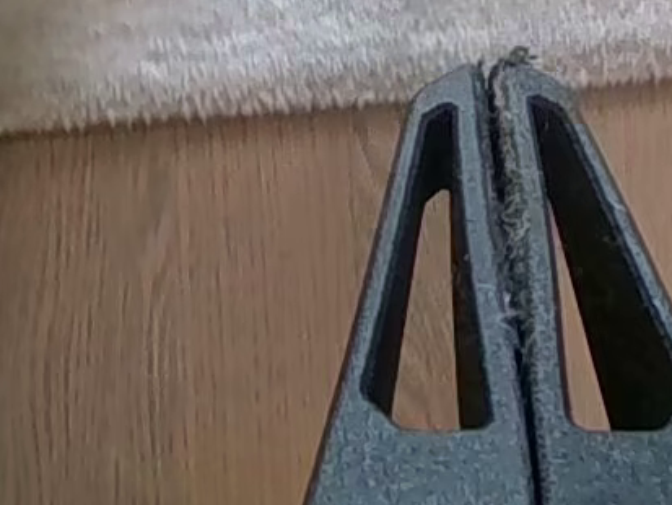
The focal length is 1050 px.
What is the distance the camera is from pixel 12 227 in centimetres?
72.5

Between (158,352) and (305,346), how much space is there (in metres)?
0.096

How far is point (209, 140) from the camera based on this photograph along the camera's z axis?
2.357ft

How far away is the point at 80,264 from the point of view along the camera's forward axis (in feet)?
2.347

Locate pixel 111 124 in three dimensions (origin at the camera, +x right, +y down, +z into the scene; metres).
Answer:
(-0.153, -0.088, 0.723)

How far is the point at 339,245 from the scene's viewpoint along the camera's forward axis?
27.36 inches

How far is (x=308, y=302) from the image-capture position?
69.2cm

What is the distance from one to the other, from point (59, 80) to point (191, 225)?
13.9 centimetres

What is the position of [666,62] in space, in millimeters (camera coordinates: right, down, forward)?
(221, -127, 682)

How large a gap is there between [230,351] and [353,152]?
0.153 meters

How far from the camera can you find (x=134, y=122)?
0.725 metres

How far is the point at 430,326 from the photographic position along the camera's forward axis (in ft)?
2.033

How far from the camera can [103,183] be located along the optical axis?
72.2 centimetres

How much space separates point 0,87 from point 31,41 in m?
0.038

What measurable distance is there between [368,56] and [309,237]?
12.9cm

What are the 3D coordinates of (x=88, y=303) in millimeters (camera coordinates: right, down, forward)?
(-162, 32, 710)

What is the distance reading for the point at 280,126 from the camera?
2.340ft
